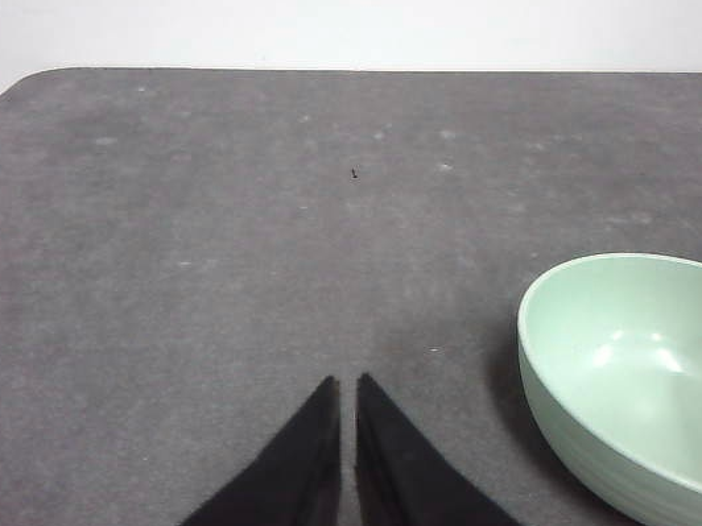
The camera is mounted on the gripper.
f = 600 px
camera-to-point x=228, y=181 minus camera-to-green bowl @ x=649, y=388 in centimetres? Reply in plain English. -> Roughly 17.2 cm.
